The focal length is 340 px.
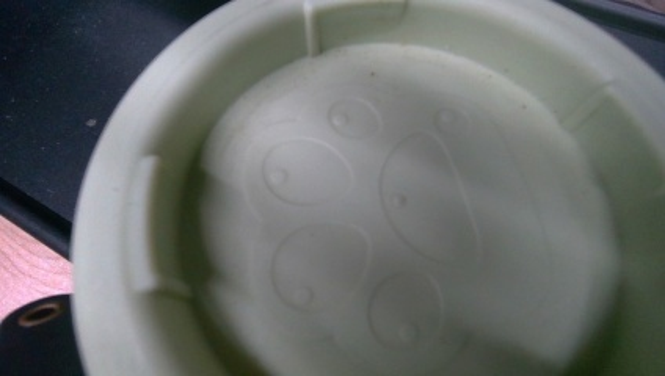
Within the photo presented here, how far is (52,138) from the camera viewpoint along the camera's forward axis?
0.131 metres

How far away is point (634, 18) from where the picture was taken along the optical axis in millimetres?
150

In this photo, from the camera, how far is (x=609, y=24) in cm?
15.2

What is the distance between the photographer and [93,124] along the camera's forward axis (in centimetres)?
13.4

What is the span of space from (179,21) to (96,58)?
1.56 inches

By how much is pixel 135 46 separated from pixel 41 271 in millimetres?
100

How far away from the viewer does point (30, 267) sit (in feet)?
0.413

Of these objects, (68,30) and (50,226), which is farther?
(68,30)

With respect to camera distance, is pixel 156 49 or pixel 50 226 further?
pixel 156 49

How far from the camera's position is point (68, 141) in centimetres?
13.1

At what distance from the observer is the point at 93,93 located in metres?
0.140

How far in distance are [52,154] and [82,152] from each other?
1.1 cm

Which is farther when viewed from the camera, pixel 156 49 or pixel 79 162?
pixel 156 49

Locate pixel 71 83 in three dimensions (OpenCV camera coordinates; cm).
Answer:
(-11.0, -4.4, 14.2)

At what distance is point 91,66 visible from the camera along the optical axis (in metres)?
0.146

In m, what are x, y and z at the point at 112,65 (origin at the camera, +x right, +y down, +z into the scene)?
(-0.095, -0.053, 0.147)

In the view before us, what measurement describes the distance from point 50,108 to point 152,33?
5.3 centimetres
